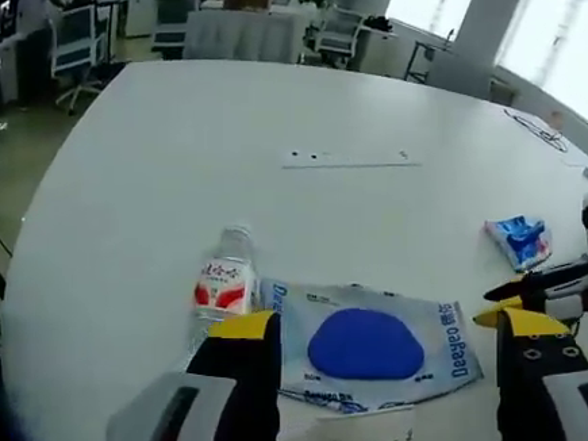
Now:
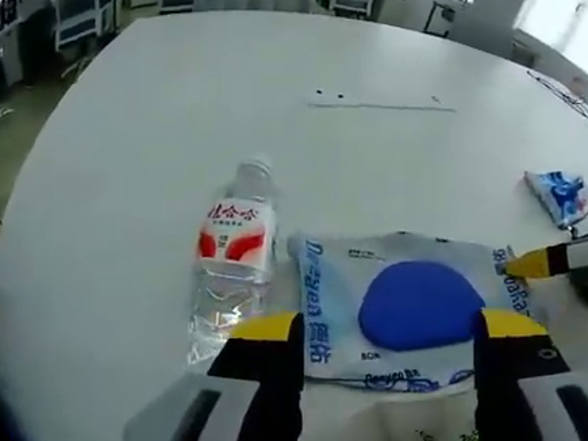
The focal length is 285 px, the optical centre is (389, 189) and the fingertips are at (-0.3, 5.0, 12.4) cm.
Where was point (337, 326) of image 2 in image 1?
[291, 352]
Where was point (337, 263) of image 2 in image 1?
[296, 303]
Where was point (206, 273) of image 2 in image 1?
[201, 316]
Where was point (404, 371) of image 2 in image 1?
[339, 394]
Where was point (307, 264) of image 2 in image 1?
[272, 302]
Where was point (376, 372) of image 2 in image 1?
[314, 390]
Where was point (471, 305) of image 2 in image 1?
[409, 350]
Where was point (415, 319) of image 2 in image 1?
[355, 353]
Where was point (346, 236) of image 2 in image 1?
[308, 283]
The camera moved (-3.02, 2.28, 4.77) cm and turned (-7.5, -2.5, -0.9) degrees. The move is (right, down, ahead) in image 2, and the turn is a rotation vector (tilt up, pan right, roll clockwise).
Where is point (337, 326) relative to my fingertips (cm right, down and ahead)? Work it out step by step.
Match in image 1: (291, 352)
Lens distortion: too large to triangulate
Depth ≈ 17.7 cm
Right of the camera ≈ -3.5 cm
Down from the camera ≈ 9.4 cm
From the fingertips = (right, down, depth) - fingertips = (-3.5, 9.4, 17.7) - (-0.3, 5.0, 12.4) = (-3.2, 4.4, 5.3) cm
Between the fingers? no
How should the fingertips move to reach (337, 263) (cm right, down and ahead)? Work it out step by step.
Match in image 1: (296, 303)
Lens distortion: too large to triangulate
Depth ≈ 21.2 cm
Right of the camera ≈ -4.0 cm
Down from the camera ≈ 5.7 cm
From the fingertips = (right, down, depth) - fingertips = (-4.0, 5.7, 21.2) - (-0.3, 5.0, 12.4) = (-3.7, 0.7, 8.8) cm
Between the fingers? no
